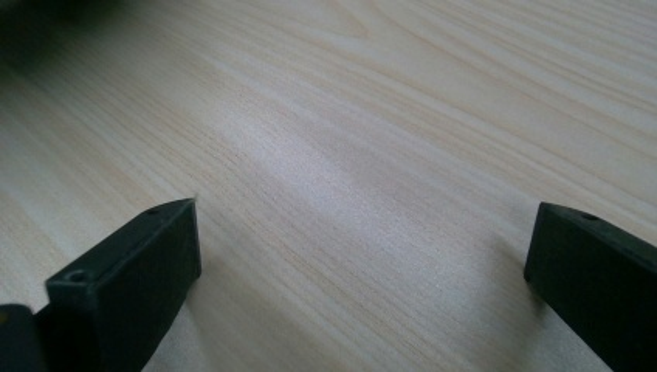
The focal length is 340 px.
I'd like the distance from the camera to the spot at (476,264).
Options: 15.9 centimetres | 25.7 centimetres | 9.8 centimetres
9.8 centimetres
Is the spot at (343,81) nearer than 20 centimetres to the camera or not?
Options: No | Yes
Yes
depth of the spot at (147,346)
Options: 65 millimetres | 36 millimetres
65 millimetres
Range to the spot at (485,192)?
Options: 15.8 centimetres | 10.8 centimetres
10.8 centimetres
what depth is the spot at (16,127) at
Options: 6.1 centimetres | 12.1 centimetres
12.1 centimetres
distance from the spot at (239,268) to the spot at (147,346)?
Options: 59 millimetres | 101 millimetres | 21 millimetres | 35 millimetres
35 millimetres
